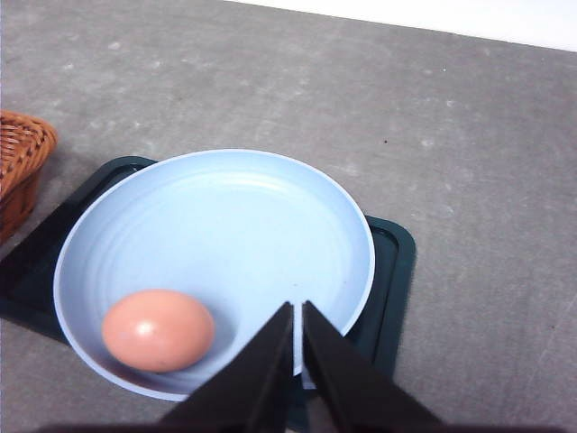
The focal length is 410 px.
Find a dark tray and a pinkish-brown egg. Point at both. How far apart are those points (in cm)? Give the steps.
Dark tray: at (27, 270), depth ≈ 28.0 cm
Pinkish-brown egg: at (157, 329), depth ≈ 20.9 cm
Offset in the image plane ≈ 11.5 cm
Depth offset = 28.0 - 20.9 = 7.1 cm
Distance = √(offset in the image plane² + depth offset²) = √(11.5² + 7.1²) = 13.5 cm
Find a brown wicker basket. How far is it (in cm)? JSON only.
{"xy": [29, 139], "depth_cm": 29.2}
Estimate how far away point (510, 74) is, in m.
0.496
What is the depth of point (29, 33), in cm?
53.8
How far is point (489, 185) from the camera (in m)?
0.357
